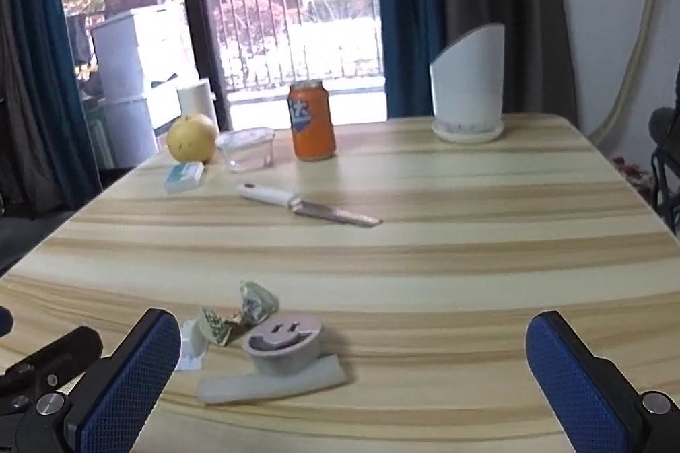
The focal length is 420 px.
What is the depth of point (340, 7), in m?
1.65
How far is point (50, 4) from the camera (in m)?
1.35
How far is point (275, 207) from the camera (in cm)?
48.9
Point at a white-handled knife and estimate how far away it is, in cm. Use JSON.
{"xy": [260, 194], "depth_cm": 50.1}
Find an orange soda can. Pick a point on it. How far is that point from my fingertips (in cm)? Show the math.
Where the fingertips would meet: pixel (358, 306), depth ≈ 12.9 cm
Orange soda can: pixel (309, 99), depth ≈ 56.7 cm
Ahead = object depth - fingertip depth = 56.7 - 12.9 = 43.8 cm
Right of the fingertips ≈ -6.5 cm
Down from the fingertips ≈ -16.5 cm
Straight-line distance = √(ahead² + right² + down²) = √(43.8² + (-6.5)² + (-16.5)²) = 47.3 cm
